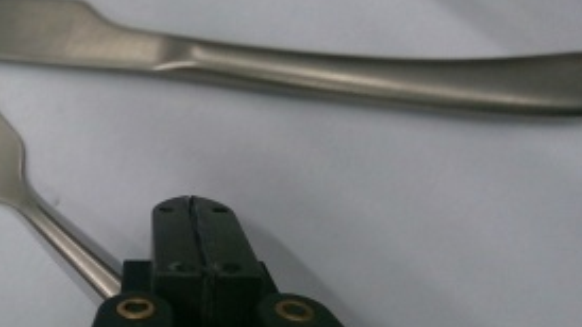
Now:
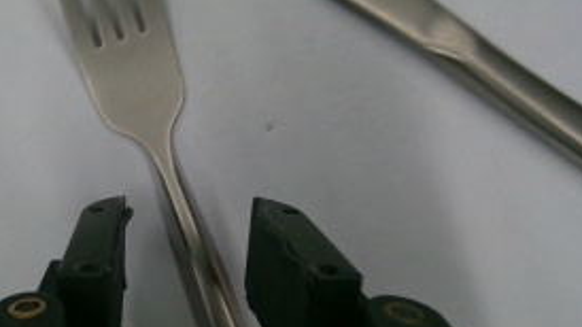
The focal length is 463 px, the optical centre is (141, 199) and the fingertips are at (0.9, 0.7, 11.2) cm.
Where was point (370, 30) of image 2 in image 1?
[107, 79]
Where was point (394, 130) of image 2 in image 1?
[177, 149]
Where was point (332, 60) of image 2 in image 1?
[88, 117]
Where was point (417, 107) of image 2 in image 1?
[185, 120]
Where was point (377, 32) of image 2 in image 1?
[115, 79]
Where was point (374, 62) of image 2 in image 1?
[125, 102]
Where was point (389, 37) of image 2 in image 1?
[128, 77]
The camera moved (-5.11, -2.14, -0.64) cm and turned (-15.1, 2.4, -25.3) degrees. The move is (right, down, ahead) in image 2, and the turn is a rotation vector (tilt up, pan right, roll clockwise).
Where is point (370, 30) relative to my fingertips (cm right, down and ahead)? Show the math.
Match in image 1: (107, 79)
Lens distortion: small
Corrected for the turn = (107, 79) rotated by (15.1, -2.4, 25.3) degrees = (173, -69)
Shift in x = 173 - 370 = -197 px
Pixels from centre = 173 - 141 = 32 px
Depth = (focal length * move right - pixels from centre * move ahead) / shift = (463 * (-5.11) - 32 * (-0.64)) / (-197) = (-2365.93 - (-20.48)) / (-197) = -2345.45 / (-197) = 11.9 cm
Right of the camera = (x - centre x) * depth / focal length = (370 - 141) * 11.9 / 463 = 5.9 cm
Down from the camera = (y - centre y) * depth / focal length = (30 - 199) * 11.9 / 463 = -4.3 cm
From the fingertips = (right, down, depth) - fingertips = (5.9, -4.3, 11.9) - (0.9, 0.7, 11.2) = (5.0, -5.0, 0.7) cm
Is that point where the fingertips would close? no
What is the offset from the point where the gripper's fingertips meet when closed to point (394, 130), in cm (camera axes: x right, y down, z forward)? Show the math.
Match in image 1: (177, 149)
Lens distortion: small
Corrected for the turn = (177, 149) rotated by (15.1, -2.4, 25.3) degrees = (206, 41)
Shift in x = 206 - 394 = -188 px
Pixels from centre = 206 - 141 = 65 px
Depth = (focal length * move right - pixels from centre * move ahead) / shift = (463 * (-5.11) - 65 * (-0.64)) / (-188) = (-2365.93 - (-41.6)) / (-188) = -2324.33 / (-188) = 12.4 cm
Right of the camera = (x - centre x) * depth / focal length = (394 - 141) * 12.4 / 463 = 6.8 cm
Down from the camera = (y - centre y) * depth / focal length = (130 - 199) * 12.4 / 463 = -1.8 cm
From the fingertips = (right, down, depth) - fingertips = (6.8, -1.8, 12.4) - (0.9, 0.7, 11.2) = (5.9, -2.5, 1.2) cm
Is that point where the fingertips would close? no
